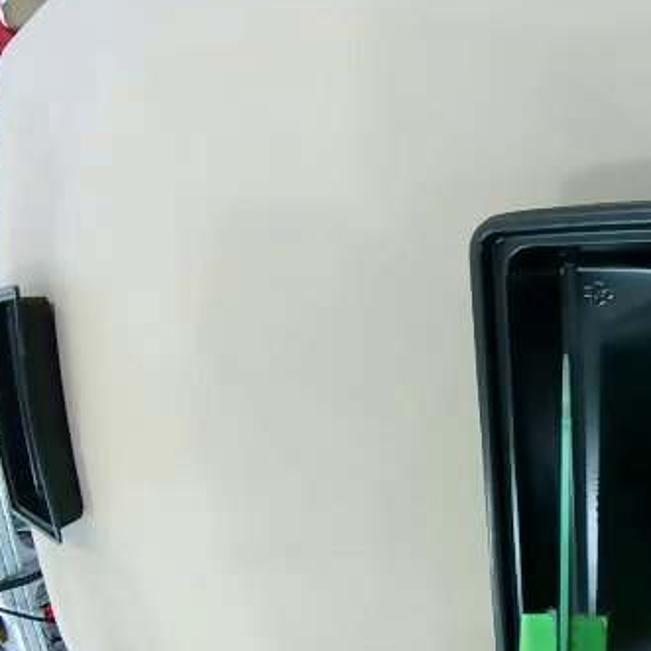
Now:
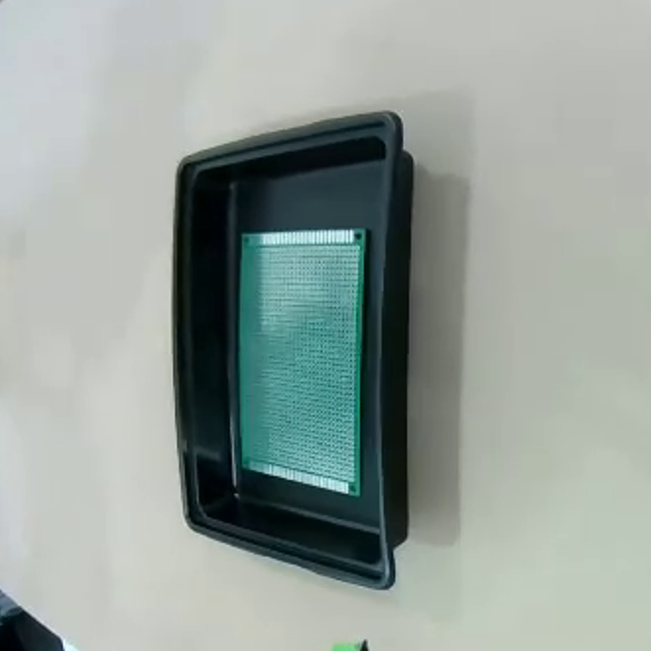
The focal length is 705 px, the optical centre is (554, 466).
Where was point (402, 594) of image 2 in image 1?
out of view
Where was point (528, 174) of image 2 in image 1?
out of view
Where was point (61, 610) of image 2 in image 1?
out of view
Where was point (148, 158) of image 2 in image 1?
[353, 201]
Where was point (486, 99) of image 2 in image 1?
out of view
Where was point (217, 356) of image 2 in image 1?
[556, 557]
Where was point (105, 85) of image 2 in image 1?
[245, 84]
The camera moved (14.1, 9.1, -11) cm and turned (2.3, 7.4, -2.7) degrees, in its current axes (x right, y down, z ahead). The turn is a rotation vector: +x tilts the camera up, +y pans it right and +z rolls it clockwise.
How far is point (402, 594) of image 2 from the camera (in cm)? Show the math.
In image 1: out of view, so can't triangulate
Depth by eye ≈ 31.9 cm
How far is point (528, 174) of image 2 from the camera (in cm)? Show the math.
In image 1: out of view, so can't triangulate
Depth by eye ≈ 25.3 cm
